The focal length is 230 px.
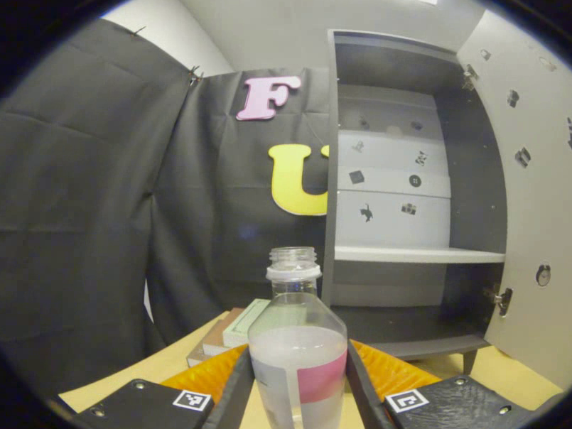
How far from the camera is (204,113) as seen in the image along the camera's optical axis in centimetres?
99.3

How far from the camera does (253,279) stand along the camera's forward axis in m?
0.865

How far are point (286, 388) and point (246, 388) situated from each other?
2.3 cm

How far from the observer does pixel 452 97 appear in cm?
48.2

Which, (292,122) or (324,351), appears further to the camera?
(292,122)

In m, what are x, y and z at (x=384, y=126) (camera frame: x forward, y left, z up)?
(0.667, -0.331, 0.353)

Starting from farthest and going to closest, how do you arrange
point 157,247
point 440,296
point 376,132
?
point 157,247 > point 376,132 > point 440,296

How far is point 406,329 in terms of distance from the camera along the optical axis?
41.2cm

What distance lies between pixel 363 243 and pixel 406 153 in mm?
369

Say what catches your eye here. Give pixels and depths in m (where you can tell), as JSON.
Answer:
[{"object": "grey cabinet", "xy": [415, 255], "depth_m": 0.337}, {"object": "clear bottle", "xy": [298, 356]}]

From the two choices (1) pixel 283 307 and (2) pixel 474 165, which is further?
(2) pixel 474 165

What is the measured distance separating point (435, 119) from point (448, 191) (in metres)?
0.318

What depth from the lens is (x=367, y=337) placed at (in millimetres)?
393

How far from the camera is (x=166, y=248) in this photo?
0.871 metres

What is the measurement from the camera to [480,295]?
0.337 m

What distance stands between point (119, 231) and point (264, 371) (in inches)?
34.89

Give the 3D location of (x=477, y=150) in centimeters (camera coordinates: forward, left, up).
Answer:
(41.0, -49.5, 20.8)

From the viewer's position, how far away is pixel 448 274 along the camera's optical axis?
53.3 cm
